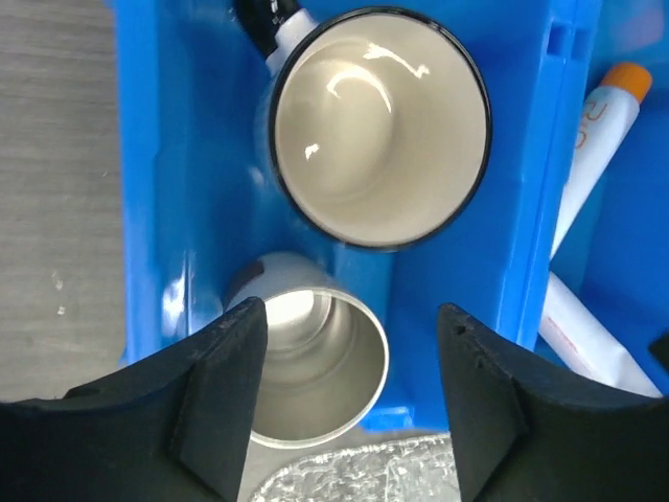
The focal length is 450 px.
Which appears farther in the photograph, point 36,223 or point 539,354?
point 539,354

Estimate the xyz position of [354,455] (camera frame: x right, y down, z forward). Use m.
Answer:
(0.015, 0.147, 0.323)

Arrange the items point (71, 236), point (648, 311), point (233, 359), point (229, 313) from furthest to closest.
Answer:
1. point (648, 311)
2. point (71, 236)
3. point (229, 313)
4. point (233, 359)

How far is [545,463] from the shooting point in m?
0.061

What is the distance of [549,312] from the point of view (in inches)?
10.80

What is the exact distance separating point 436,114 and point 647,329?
0.215m

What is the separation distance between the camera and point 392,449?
33.0 centimetres

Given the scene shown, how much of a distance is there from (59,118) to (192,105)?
0.209 ft

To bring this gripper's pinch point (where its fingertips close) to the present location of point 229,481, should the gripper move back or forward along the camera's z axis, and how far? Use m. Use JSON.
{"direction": "back", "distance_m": 0.043}

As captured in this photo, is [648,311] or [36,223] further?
[648,311]

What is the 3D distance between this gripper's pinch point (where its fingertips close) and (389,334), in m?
0.151

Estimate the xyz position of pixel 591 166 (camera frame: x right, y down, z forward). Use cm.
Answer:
(15.5, -5.1, 26.5)

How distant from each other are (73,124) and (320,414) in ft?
0.618

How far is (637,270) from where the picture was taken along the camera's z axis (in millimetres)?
284

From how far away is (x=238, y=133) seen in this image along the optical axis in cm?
24.8

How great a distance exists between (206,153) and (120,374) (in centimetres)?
18.1

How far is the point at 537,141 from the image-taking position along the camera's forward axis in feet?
0.556

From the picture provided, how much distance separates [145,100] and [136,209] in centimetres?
3.3

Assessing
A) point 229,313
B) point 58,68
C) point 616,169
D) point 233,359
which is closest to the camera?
point 233,359

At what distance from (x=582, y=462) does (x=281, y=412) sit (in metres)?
0.182

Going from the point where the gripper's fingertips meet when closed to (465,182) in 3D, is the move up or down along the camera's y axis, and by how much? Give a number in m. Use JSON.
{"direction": "up", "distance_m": 0.046}

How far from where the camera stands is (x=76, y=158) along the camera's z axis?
23.4 cm

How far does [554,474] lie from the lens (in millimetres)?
60

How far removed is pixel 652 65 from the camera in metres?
0.263

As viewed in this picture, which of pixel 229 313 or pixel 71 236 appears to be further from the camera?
pixel 71 236

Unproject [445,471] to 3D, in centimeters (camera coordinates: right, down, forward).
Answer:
(8.8, 17.3, 34.8)

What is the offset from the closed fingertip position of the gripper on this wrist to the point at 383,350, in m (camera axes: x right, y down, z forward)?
(0.017, 0.027, 0.057)
